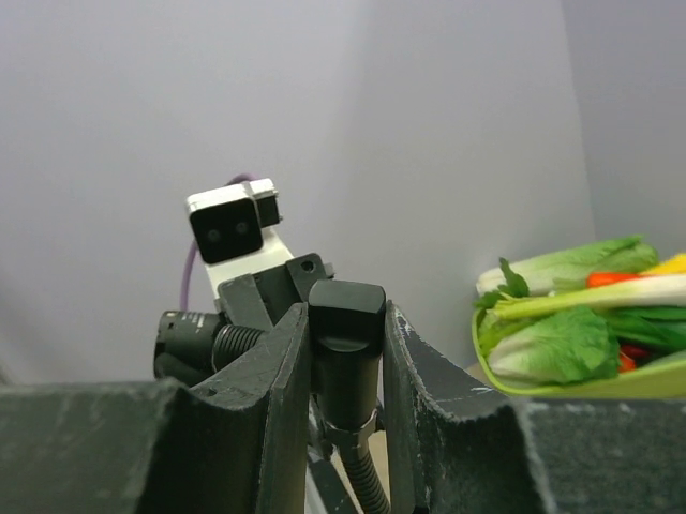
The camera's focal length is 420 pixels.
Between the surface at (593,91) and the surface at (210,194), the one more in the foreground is the surface at (210,194).
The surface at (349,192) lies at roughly 69 cm from the camera.
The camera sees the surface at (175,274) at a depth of 62 cm.
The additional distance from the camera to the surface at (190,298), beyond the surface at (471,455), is 60 cm.
